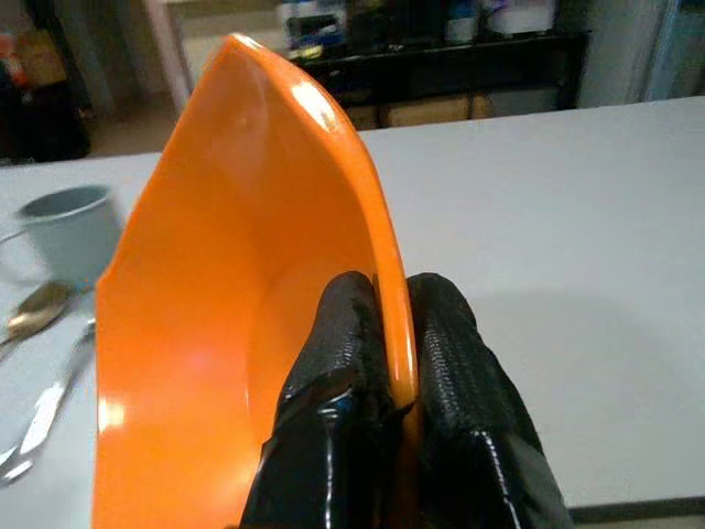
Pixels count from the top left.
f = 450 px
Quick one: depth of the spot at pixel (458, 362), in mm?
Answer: approximately 64mm
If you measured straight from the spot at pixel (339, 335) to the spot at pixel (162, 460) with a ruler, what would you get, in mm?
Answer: approximately 166mm
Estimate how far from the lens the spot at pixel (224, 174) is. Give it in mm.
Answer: approximately 173mm
